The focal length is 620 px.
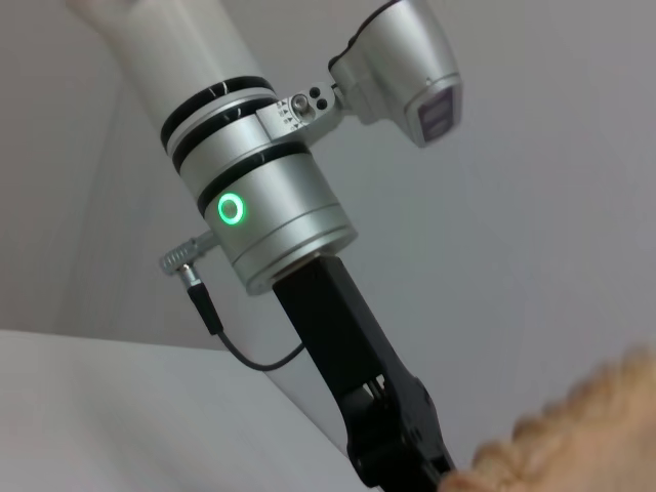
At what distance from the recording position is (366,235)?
0.644 metres

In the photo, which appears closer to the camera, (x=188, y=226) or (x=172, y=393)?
(x=172, y=393)

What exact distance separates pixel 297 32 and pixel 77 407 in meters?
0.455

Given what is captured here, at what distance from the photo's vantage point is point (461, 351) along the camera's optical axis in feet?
1.896

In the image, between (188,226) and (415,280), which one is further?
(188,226)

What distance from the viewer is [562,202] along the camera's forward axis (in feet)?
1.777

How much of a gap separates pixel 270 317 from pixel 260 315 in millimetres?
20

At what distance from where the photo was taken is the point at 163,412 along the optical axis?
22.27 inches

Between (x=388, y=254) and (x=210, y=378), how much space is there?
237mm

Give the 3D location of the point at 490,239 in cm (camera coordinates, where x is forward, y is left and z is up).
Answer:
(57.4, -14.4, 0.7)

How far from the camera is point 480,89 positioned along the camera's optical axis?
1.966 feet

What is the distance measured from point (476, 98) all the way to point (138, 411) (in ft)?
1.397

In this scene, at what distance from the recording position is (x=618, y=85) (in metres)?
0.536

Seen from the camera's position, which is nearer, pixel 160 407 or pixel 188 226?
pixel 160 407

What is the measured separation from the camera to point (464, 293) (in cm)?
58.3

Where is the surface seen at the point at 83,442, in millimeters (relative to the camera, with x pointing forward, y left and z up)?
(478, 192, -149)

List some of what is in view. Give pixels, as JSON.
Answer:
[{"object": "bread", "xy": [574, 436]}]

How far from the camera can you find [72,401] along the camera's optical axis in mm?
536
